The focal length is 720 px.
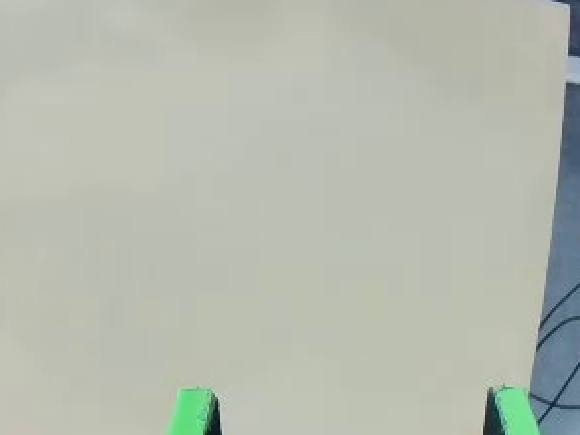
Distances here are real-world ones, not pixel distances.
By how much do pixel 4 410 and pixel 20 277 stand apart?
12.7 cm

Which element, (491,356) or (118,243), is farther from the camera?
(118,243)

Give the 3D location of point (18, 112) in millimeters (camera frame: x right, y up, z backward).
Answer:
(-261, 103, -658)

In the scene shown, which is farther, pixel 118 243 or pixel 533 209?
pixel 118 243

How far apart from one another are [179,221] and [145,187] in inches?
1.75

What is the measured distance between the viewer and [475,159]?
1.901 feet

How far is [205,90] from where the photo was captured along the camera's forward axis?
627mm

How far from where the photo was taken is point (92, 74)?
25.55 inches

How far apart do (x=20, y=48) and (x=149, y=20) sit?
0.138 metres

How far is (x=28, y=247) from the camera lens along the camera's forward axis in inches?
25.16

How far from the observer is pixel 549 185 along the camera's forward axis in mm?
566

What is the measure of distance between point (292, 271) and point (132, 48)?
25.5 centimetres

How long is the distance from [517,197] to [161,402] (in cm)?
34.6

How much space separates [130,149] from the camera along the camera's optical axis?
0.633m

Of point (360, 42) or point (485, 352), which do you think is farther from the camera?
point (360, 42)

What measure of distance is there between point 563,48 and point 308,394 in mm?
364

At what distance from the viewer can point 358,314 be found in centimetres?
58.0

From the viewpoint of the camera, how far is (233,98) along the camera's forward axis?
0.622 m

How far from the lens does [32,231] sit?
2.101 ft

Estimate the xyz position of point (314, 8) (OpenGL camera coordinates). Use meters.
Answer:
(0.021, 0.185, -0.621)

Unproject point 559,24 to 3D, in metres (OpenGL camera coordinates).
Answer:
(0.232, 0.170, -0.582)
